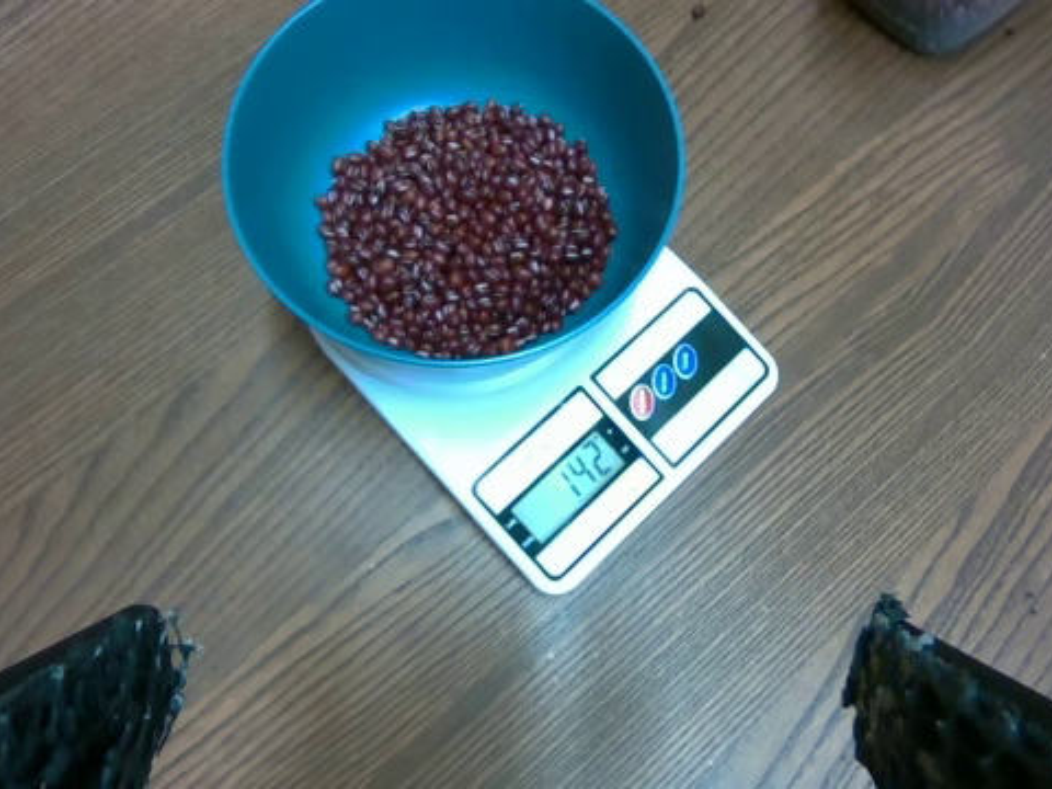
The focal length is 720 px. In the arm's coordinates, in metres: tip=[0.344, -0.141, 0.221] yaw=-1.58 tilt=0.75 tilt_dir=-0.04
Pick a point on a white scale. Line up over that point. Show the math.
White scale: at (559, 437)
Spot straight below the gripper: (504, 622)
Gap right in the image ≈ 0.022 m
Gap up in the image ≈ 0.077 m
Image right, in the arm's axes = (cos(yaw), sin(yaw)) = (cos(-1.58), sin(-1.58)) = (-0.009, -1.000)
Image up, in the arm's axes = (-sin(yaw), cos(yaw)) = (1.000, -0.009)
Move = gap right * image right + gap up * image up = 0.022 * (-0.009, -1.000) + 0.077 * (1.000, -0.009) = (0.077, -0.023) m
Target = tip + move = (0.344, -0.141) + (0.077, -0.023) = (0.421, -0.164) m
Distance to move = sqrt(0.077^2 + (-0.023)^2) = 0.080 m
Lined up already (within 0.02 m)? 0.080 >= 0.02, so no
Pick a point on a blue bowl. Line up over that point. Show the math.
Blue bowl: at (367, 58)
Spot straight below the gripper: (504, 622)
Gap right in the image ≈ -0.062 m
Gap up in the image ≈ 0.226 m
Image right, in the arm's axes = (cos(yaw), sin(yaw)) = (cos(-1.58), sin(-1.58)) = (-0.009, -1.000)
Image up, in the arm's axes = (-sin(yaw), cos(yaw)) = (1.000, -0.009)
Move = gap right * image right + gap up * image up = -0.062 * (-0.009, -1.000) + 0.226 * (1.000, -0.009) = (0.227, 0.060) m
Target = tip + move = (0.344, -0.141) + (0.227, 0.060) = (0.571, -0.081) m
Distance to move = sqrt(0.227^2 + 0.060^2) = 0.235 m
Lined up already (within 0.02 m)? 0.235 >= 0.02, so no
